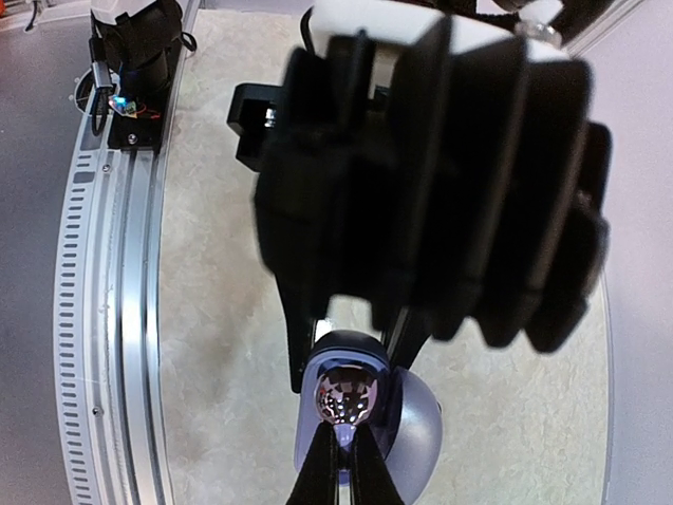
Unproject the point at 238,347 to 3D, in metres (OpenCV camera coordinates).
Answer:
(-0.104, 0.100, 0.362)

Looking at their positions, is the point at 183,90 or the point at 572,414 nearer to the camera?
the point at 183,90

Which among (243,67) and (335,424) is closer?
(335,424)

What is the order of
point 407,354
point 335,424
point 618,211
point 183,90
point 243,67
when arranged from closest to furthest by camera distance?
point 335,424 < point 407,354 < point 183,90 < point 243,67 < point 618,211

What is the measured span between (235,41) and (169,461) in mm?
544

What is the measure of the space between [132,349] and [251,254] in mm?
169

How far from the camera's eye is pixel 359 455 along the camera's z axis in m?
0.072

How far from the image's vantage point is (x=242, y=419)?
0.345m

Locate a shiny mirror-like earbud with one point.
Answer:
[348,395]

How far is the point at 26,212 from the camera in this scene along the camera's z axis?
320 mm

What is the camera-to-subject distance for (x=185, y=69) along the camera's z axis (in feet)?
1.362

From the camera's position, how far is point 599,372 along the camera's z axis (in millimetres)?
496

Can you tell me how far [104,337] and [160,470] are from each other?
0.155m

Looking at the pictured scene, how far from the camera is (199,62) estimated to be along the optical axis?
1.386ft

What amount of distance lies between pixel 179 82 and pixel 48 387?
0.405 metres

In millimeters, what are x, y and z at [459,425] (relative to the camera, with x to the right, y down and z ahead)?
(156, 221, 407)

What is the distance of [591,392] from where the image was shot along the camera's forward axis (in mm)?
482

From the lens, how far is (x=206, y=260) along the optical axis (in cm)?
37.3
